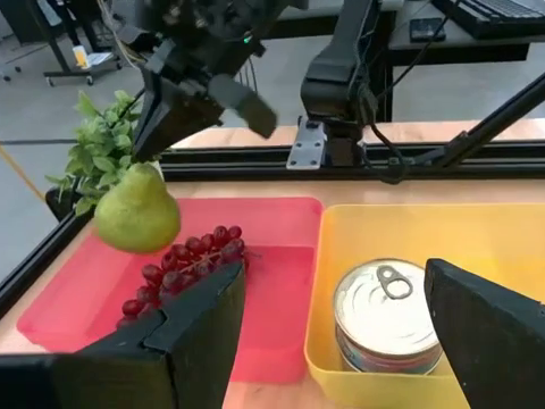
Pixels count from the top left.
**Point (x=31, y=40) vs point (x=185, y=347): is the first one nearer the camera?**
No.

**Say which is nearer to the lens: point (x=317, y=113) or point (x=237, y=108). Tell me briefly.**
Point (x=237, y=108) is in front.

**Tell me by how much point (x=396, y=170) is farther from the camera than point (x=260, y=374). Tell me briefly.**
Depth difference is 20.3 cm.

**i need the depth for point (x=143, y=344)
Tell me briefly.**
Looks like 6.2 cm.

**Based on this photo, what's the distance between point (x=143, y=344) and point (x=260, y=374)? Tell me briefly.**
26.8 cm or so.

